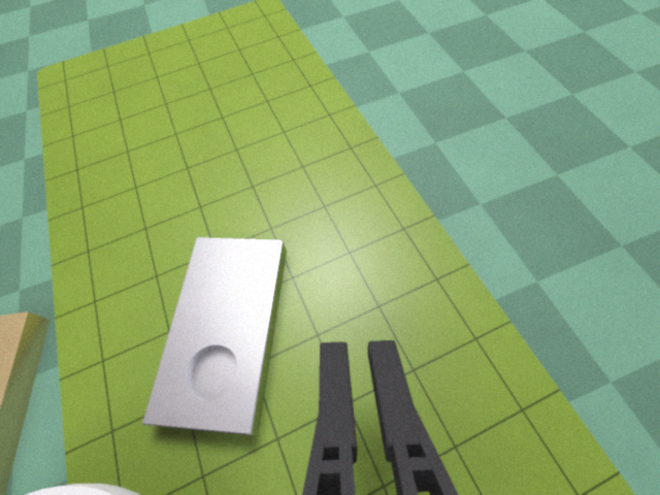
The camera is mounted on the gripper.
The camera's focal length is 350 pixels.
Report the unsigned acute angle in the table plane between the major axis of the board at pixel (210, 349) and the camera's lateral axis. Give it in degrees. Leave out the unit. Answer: 85
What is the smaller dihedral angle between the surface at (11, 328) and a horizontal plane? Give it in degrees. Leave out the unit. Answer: 0
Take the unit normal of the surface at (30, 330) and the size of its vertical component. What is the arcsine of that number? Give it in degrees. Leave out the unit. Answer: 0
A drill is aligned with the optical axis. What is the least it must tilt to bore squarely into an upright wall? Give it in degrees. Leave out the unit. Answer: 62
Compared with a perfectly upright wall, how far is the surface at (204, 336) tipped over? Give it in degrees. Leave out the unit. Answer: 90
